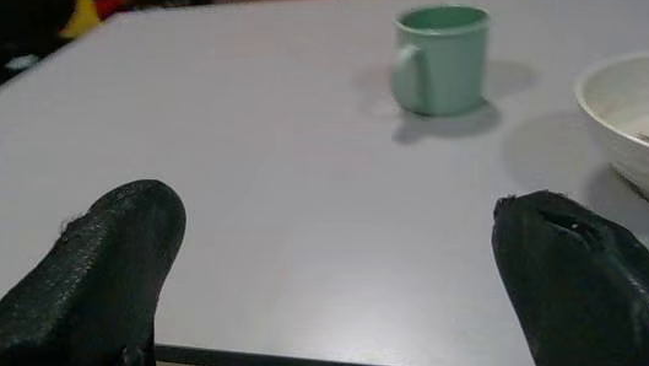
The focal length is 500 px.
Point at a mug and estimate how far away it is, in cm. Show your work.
Position in the image: (442, 41)
Endpoints: (397, 56), (483, 62)
Span in pixels = sqrt((483 - 397)^2 + (62 - 56)^2) = 86 px
Real span ≈ 6.8 cm
Depth = focal length * real span / span in pixels = 500 * 6.8 / 86 = 39.5 cm
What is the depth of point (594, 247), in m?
0.072
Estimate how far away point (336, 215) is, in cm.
33.2
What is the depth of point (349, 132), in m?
0.414
